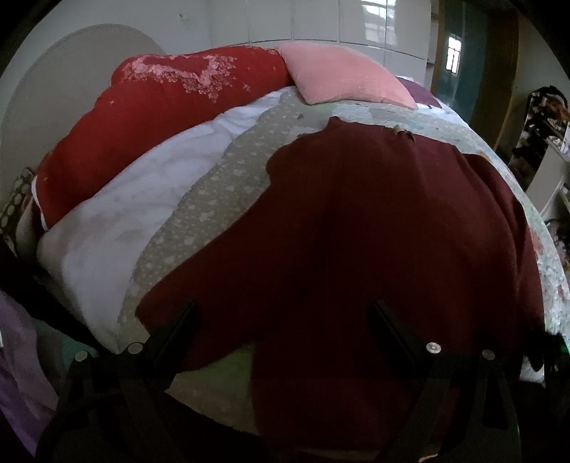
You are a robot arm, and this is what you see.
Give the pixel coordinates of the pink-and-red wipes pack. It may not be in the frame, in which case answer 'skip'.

skip

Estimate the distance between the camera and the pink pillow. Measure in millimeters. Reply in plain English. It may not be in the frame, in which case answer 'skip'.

The camera is 481 millimeters from the pink pillow.

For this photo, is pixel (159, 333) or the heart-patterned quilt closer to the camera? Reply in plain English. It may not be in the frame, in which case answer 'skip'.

skip

